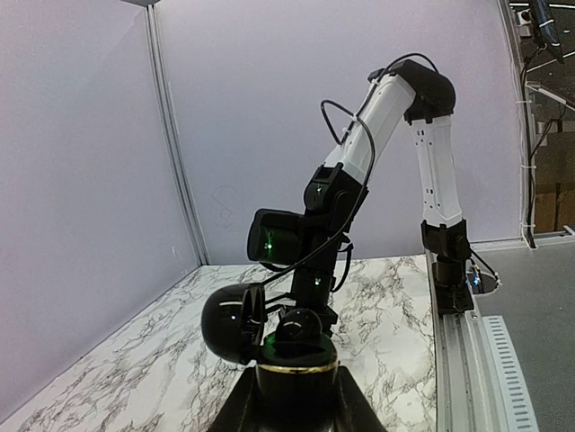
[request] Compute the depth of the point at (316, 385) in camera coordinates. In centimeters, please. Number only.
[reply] 7.1
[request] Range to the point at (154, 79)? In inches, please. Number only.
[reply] 34.0
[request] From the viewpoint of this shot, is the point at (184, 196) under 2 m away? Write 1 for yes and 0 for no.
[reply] 1
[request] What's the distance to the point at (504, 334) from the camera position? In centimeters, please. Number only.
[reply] 38.4
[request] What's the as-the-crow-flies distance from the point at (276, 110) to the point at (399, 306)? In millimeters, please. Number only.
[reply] 587
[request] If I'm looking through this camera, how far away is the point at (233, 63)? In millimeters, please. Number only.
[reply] 791
